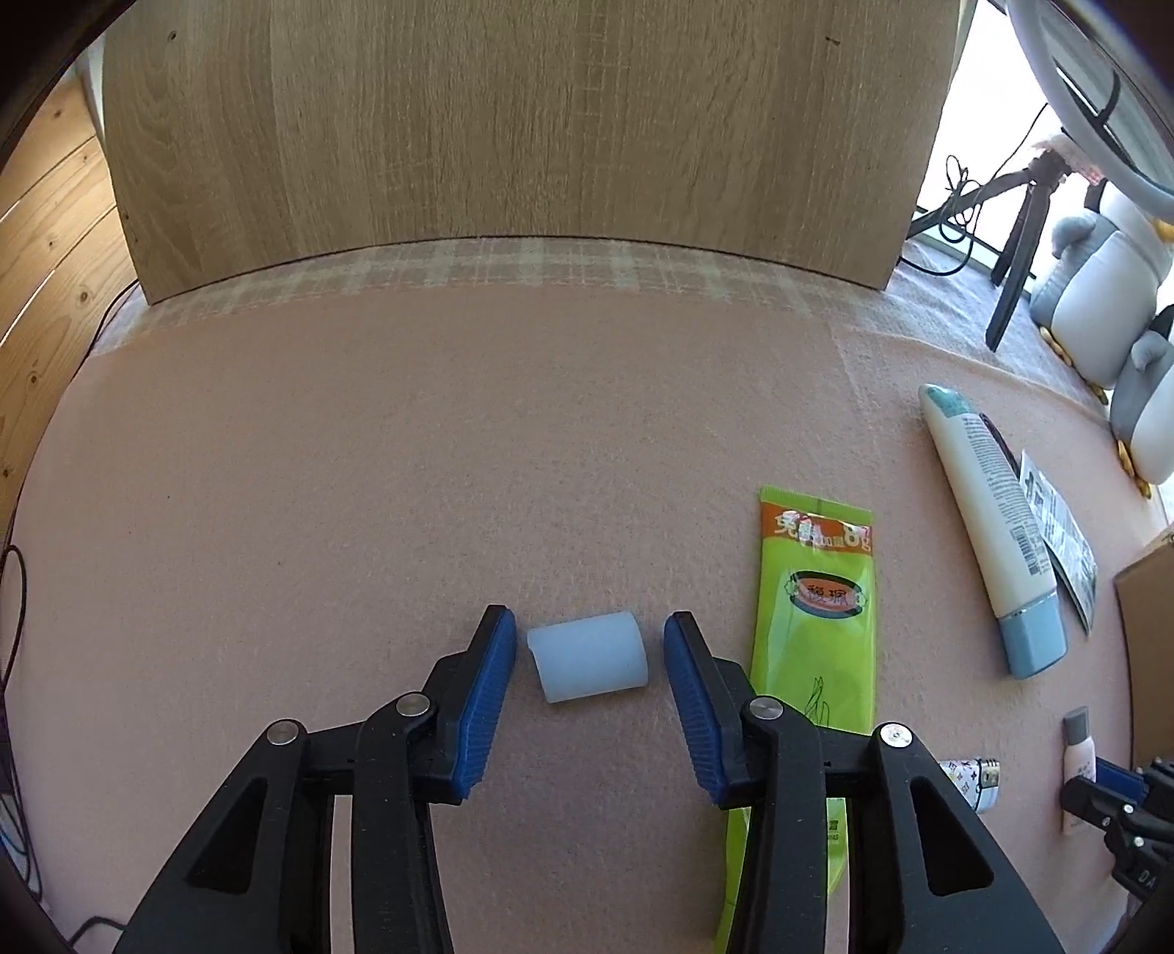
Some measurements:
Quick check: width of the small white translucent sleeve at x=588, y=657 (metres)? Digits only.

0.029

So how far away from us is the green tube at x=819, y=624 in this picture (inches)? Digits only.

4.7

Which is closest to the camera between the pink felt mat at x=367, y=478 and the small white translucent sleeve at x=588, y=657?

small white translucent sleeve

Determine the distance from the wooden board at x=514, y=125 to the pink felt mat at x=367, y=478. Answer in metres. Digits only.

0.185

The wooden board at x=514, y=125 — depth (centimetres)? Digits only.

16.6

